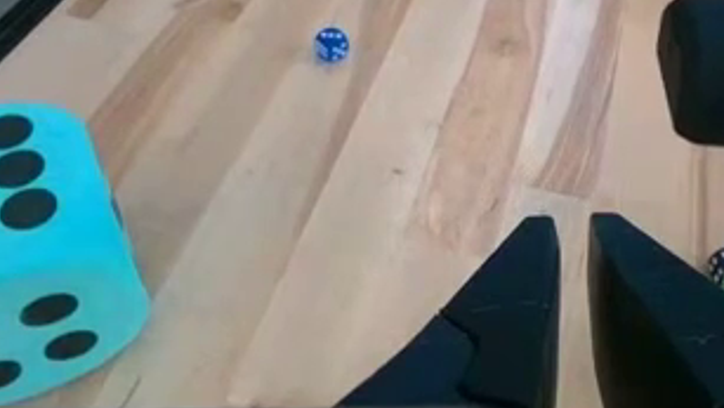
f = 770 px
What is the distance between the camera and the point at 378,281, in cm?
35.0 centimeters.
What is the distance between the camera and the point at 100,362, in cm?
32.3 centimeters.
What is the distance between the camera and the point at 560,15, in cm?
46.1 centimeters.
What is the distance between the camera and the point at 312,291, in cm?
34.8 centimeters.
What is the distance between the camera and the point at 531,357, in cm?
6.7 centimeters.
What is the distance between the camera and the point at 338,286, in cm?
34.9 centimeters.
